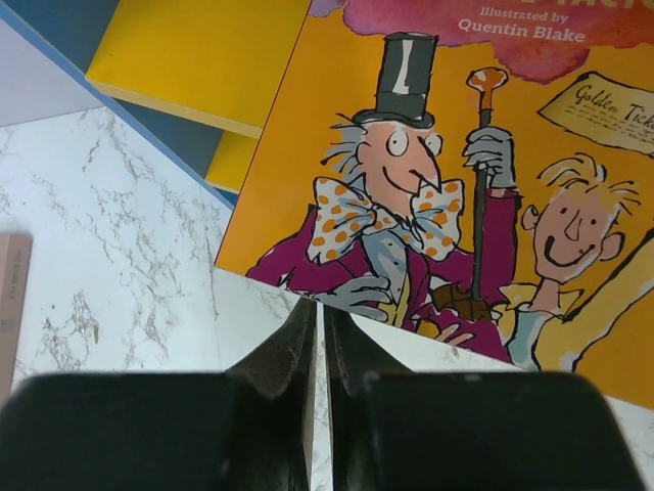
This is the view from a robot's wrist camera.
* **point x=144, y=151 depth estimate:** 0.465 m
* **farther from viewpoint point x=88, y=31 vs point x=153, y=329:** point x=153, y=329
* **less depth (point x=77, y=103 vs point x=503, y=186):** point x=503, y=186
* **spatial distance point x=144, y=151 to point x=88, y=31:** 0.325 m
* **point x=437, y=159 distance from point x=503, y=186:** 0.020 m
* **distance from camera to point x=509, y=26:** 0.117 m
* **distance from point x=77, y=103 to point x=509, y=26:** 0.508 m
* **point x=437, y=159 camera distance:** 0.115 m
